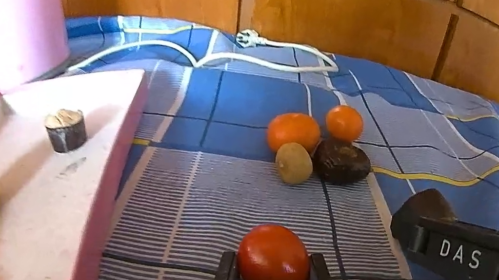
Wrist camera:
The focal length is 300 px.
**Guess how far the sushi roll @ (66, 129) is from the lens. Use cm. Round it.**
18 centimeters

